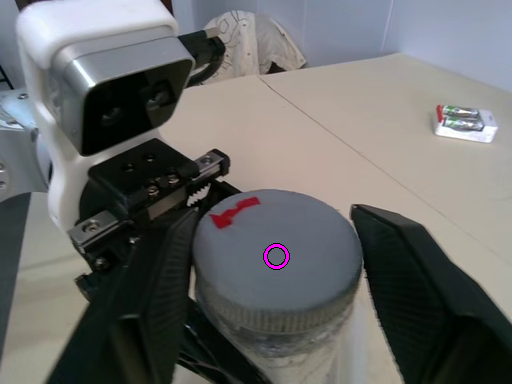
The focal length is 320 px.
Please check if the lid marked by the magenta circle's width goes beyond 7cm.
no
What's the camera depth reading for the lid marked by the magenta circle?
8.5cm
